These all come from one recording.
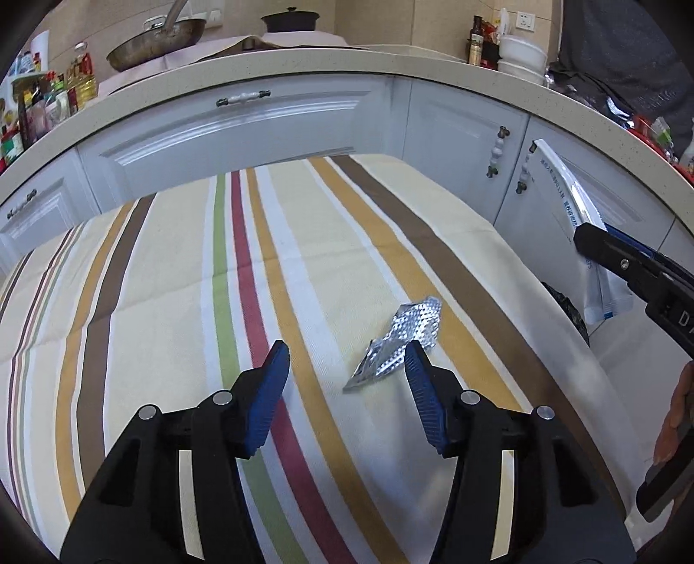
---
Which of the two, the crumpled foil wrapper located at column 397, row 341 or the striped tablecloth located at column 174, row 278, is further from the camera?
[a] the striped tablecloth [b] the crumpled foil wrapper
a

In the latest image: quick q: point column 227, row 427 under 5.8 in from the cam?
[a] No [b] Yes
b

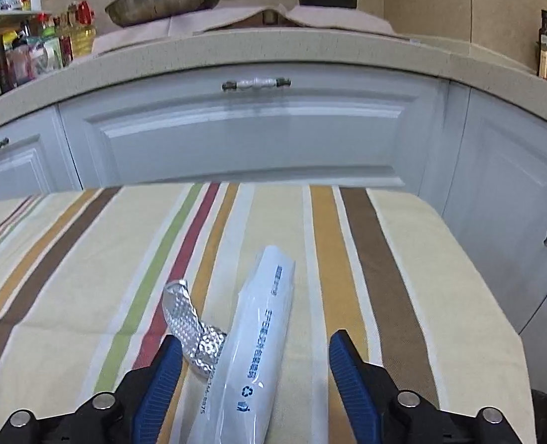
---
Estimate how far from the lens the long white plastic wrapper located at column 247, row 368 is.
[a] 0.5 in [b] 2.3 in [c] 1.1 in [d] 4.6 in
d

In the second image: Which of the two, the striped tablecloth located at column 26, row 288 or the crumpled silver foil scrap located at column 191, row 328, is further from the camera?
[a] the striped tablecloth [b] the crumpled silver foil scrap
a

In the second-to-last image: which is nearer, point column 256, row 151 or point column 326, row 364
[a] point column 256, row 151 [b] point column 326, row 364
b

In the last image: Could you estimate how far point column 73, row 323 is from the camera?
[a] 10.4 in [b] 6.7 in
b

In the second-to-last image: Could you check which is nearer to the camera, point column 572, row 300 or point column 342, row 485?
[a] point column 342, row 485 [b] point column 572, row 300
a

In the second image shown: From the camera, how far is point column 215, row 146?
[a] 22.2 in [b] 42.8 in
a

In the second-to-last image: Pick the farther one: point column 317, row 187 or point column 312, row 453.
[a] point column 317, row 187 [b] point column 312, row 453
a

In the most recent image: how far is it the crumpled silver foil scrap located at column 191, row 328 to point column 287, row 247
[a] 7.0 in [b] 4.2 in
b

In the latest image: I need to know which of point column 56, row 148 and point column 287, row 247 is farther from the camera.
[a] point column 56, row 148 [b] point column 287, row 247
a

